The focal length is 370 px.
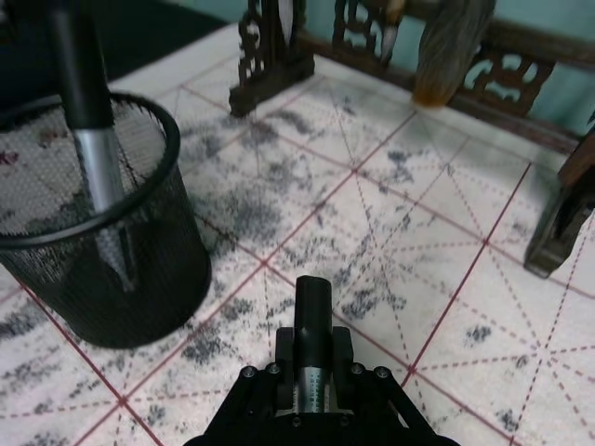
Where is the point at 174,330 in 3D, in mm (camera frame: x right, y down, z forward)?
(-67, 57, 195)

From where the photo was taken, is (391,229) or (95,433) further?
(391,229)

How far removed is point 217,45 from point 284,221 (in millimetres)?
256

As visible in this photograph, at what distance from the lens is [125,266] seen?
0.474 feet

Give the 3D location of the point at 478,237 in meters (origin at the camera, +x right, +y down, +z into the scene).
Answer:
(0.115, 0.008, 0.233)

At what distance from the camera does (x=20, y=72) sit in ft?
1.139

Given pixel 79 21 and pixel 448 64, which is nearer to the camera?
pixel 79 21

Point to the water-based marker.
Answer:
(313, 308)

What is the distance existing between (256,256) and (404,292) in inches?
3.56

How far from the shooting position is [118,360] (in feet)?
0.606

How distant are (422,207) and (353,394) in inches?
5.84

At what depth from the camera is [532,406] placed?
6.74 inches

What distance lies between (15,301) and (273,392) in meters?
0.168

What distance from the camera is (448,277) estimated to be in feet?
0.706

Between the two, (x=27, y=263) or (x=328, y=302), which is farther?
(x=328, y=302)

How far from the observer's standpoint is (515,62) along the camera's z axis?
20.7 cm

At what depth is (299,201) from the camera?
25.3 cm

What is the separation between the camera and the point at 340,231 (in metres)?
0.236
